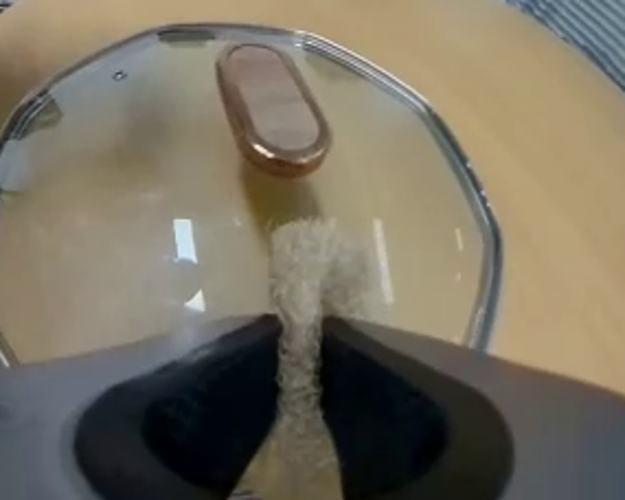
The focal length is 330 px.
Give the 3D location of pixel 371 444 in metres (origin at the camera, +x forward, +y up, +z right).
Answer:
(0.094, -0.056, 0.017)

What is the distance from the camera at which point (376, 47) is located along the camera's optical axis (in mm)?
283

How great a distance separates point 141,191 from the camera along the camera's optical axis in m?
0.168

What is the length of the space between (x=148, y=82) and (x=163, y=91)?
15 millimetres

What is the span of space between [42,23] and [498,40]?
563 millimetres

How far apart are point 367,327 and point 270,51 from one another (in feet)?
0.408

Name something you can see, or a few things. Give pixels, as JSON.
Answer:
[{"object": "clear glass pot lid", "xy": [106, 220]}]

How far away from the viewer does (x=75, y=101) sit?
175 millimetres

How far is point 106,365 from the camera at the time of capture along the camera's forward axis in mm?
76

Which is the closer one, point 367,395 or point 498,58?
point 367,395

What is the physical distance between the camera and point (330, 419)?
113 millimetres

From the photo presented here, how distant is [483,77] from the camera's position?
311 millimetres

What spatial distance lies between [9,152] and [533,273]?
0.350 meters

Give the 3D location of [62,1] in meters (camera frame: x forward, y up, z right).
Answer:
(0.210, 0.221, -0.247)

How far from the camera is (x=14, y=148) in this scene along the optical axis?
0.503 feet

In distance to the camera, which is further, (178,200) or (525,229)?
(525,229)

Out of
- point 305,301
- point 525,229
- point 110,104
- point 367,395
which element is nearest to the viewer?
point 367,395

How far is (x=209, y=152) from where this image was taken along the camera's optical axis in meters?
0.187
